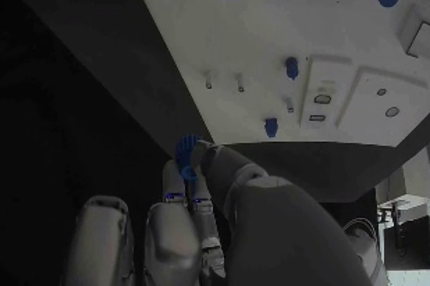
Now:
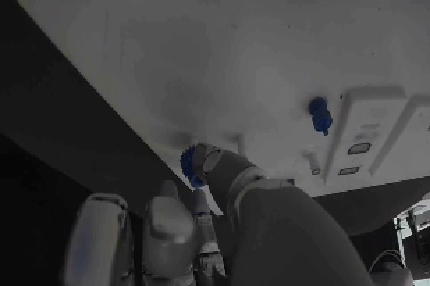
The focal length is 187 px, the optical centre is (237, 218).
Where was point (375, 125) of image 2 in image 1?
[331, 82]
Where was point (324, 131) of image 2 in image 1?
[293, 77]
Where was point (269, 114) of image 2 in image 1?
[259, 63]
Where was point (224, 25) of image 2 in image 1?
[239, 8]
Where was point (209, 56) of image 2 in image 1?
[228, 22]
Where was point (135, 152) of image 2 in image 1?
[167, 75]
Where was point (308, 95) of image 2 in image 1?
[285, 54]
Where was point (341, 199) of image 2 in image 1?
[315, 150]
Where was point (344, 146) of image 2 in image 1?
[310, 94]
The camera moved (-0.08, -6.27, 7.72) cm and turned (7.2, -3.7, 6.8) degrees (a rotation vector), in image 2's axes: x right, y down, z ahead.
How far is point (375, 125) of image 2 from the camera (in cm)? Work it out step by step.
In image 1: (331, 82)
Lens distortion: too large to triangulate
Estimated depth: about 12.5 cm
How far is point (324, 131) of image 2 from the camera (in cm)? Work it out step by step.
In image 1: (293, 77)
Lens distortion: too large to triangulate
Estimated depth: about 11.6 cm
